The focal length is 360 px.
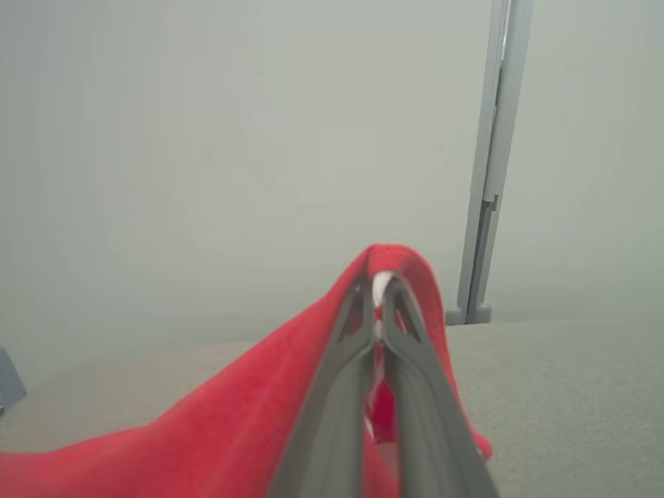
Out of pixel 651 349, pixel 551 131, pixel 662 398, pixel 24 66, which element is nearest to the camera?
pixel 662 398

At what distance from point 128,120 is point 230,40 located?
214 millimetres

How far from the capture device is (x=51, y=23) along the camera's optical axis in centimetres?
58.5

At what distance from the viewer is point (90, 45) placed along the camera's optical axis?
23.55 inches

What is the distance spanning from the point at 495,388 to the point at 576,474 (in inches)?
4.55

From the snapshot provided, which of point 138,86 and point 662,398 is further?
point 138,86

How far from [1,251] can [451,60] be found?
2.865 feet

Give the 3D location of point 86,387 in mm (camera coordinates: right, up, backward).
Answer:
(-288, -164, -451)

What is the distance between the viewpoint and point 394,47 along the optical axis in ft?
2.017

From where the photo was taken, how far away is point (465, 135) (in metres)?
0.669

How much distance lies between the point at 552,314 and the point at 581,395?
0.559 meters

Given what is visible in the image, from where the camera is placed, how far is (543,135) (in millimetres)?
674

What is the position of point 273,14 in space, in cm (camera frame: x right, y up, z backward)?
(-9.1, 37.4, -59.5)

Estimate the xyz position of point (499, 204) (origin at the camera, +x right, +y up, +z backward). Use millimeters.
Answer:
(354, 95, -726)

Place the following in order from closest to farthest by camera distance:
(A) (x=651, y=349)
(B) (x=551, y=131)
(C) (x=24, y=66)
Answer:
(A) (x=651, y=349) → (C) (x=24, y=66) → (B) (x=551, y=131)

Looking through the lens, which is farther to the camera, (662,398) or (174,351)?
(174,351)

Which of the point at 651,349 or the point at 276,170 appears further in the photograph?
the point at 276,170

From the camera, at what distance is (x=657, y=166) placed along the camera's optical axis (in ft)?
2.280

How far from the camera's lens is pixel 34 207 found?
0.678m

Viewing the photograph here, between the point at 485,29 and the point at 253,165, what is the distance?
478mm

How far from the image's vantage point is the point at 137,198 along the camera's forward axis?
0.683 metres

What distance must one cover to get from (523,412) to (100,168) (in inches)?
28.84

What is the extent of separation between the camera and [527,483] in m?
0.265
